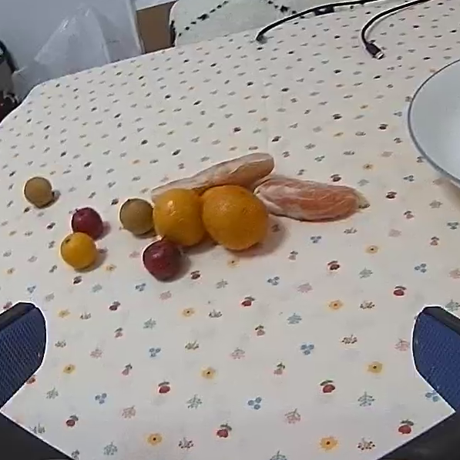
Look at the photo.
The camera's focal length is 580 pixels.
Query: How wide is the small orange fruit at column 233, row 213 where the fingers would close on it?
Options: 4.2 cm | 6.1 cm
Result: 4.2 cm
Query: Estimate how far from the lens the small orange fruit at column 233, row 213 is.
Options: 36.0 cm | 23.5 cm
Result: 36.0 cm
